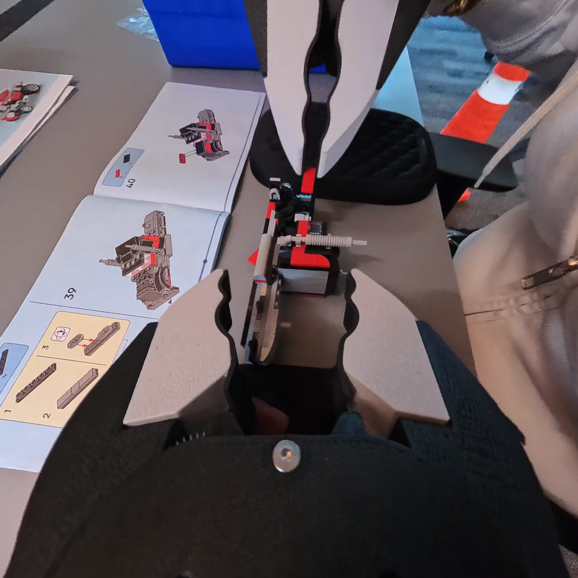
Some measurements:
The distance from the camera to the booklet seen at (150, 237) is 0.203 meters.
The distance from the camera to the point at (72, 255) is 0.192 meters.
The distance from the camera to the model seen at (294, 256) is 0.149 meters.
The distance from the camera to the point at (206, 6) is 0.264 meters.
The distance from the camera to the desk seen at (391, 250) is 0.208 meters.
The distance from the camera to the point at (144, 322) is 0.172 meters.
